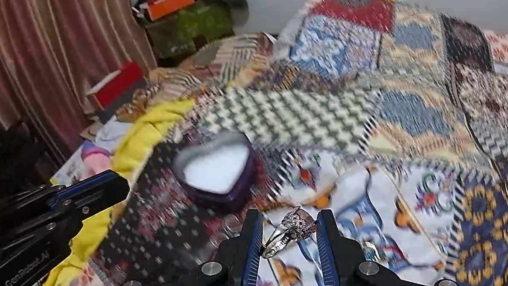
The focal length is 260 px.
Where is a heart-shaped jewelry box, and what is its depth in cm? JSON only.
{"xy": [216, 170], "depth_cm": 30.1}
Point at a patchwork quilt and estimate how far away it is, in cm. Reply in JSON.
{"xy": [401, 119], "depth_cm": 33.2}
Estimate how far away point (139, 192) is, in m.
0.354
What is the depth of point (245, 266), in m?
0.081
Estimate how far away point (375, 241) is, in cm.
23.3
